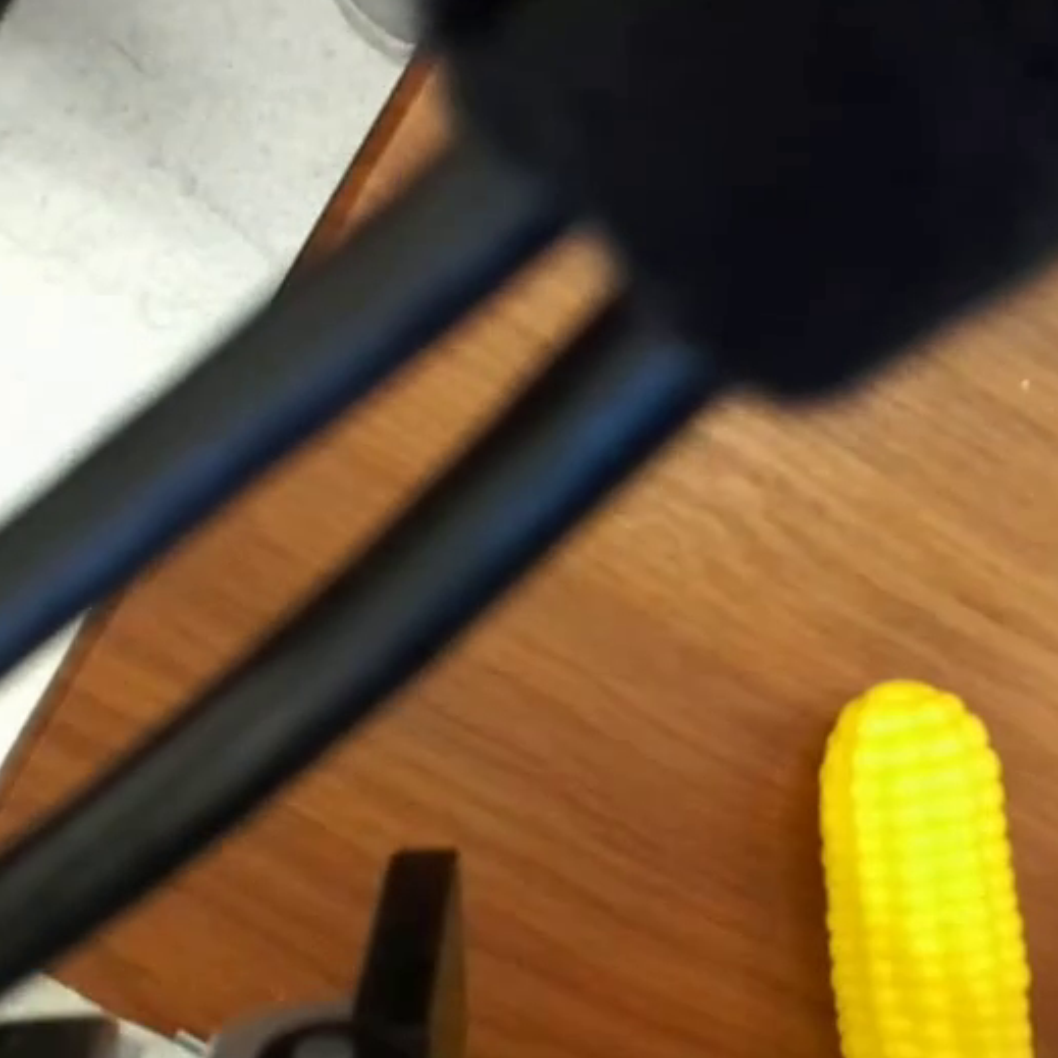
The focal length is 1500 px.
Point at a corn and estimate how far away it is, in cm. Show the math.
Pixel: (930, 948)
Edges: (830, 960), (1026, 945)
Apparent size = √((1026 - 830)² + (960 - 945)²) = 197 px
Real size ≈ 3.0 cm
Distance from the camera = focal length × real size / apparent size = 1500 × 3.0 / 197 = 22.8 cm
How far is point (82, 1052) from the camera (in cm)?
11.3
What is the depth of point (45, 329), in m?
1.027
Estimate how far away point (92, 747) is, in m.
0.252
